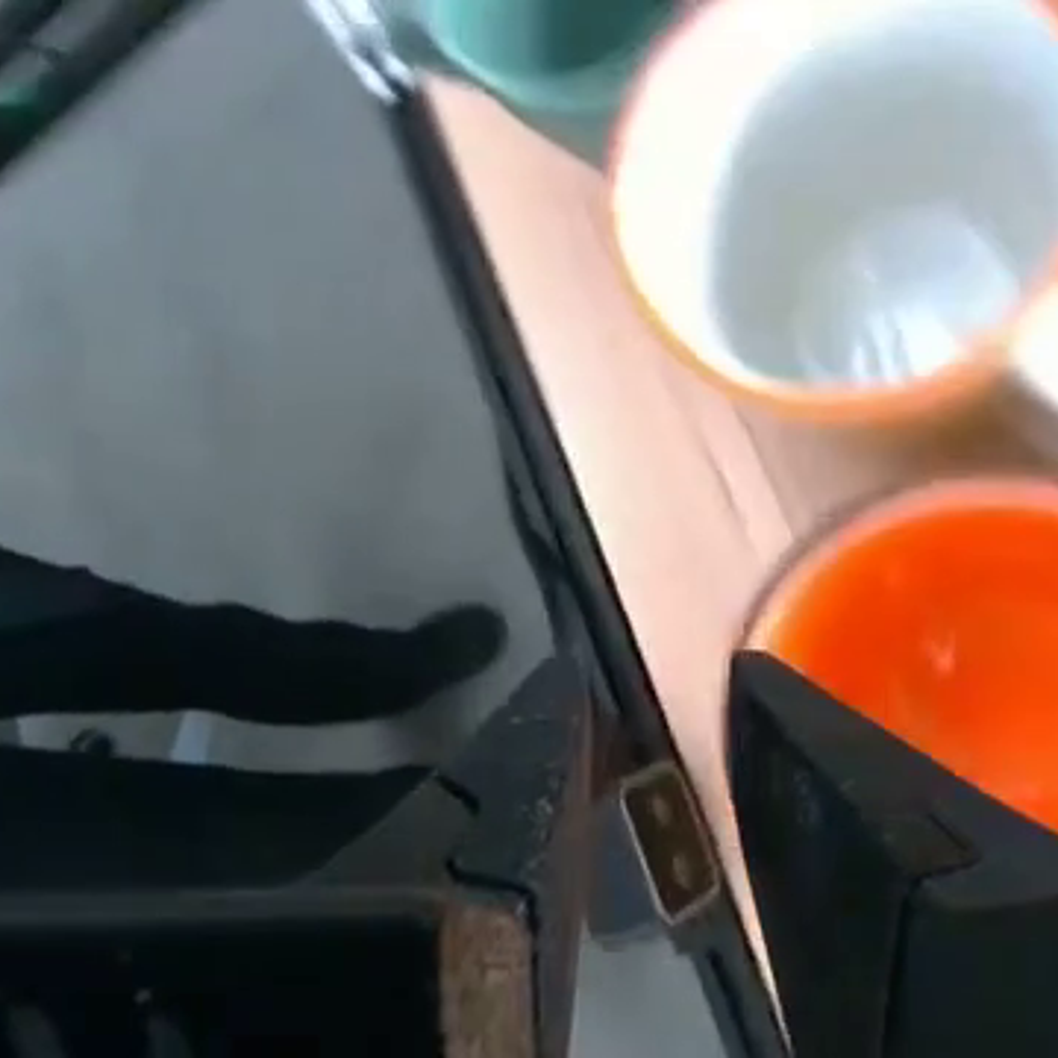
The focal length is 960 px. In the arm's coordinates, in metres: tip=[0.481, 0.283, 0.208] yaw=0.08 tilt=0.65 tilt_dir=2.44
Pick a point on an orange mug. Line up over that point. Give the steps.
Orange mug: at (859, 151)
Going straight down, the gripper lands at: (818, 665)
Gap right in the picture ≈ 0.006 m
Gap up in the picture ≈ 0.101 m
Picture right, in the arm's axes = (cos(yaw), sin(yaw)) = (cos(0.08), sin(0.08)) = (0.997, 0.080)
Picture up, in the arm's axes = (-sin(yaw), cos(yaw)) = (-0.080, 0.997)
Move = gap right × picture right + gap up × picture up = 0.006 × (0.997, 0.080) + 0.101 × (-0.080, 0.997) = (-0.002, 0.101) m
Target = tip + move = (0.481, 0.283) + (-0.002, 0.101) = (0.479, 0.384) m
Distance to move = √((-0.002)² + 0.101²) = 0.101 m
Lined up before the move (within 0.02 m)? 0.101 ≥ 0.02, so no
